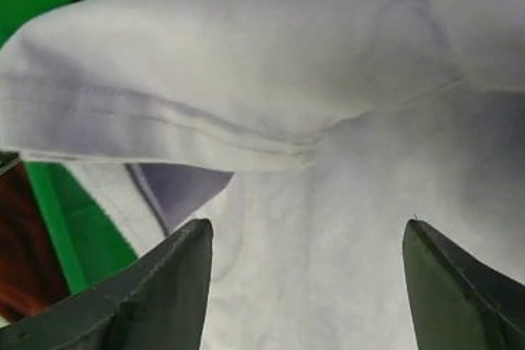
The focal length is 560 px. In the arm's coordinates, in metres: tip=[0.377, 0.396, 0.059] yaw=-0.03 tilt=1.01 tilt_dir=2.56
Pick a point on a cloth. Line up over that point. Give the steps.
Cloth: pixel (17, 273)
Where the gripper would land: (415, 192)
Gap right in the picture ≈ -0.232 m
Gap up in the picture ≈ -0.119 m
Picture right, in the arm's axes = (cos(yaw), sin(yaw)) = (cos(-0.03), sin(-0.03)) = (1.000, -0.030)
Picture up, in the arm's axes = (-sin(yaw), cos(yaw)) = (0.030, 1.000)
Move = gap right × picture right + gap up × picture up = -0.232 × (1.000, -0.030) + (-0.119) × (0.030, 1.000) = (-0.236, -0.112) m
New position = tip + move = (0.377, 0.396) + (-0.236, -0.112) = (0.141, 0.284) m
Length of the move = √((-0.236)² + (-0.112)²) = 0.261 m
Already lined up (within 0.02 m)? 0.261 ≥ 0.02, so no
